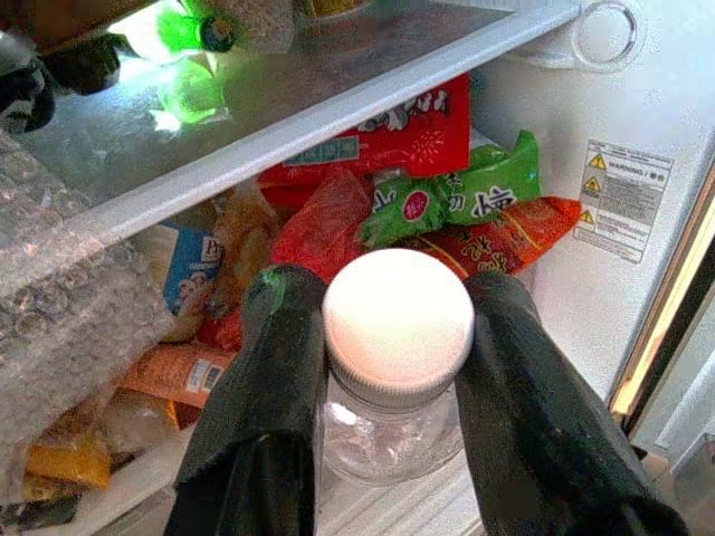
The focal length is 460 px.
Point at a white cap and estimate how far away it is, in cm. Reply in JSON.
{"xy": [398, 312], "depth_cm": 8.3}
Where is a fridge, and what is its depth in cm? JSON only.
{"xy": [607, 78], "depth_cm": 34.6}
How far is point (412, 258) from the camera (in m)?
0.09
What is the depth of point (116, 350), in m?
0.21
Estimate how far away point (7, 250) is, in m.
0.17
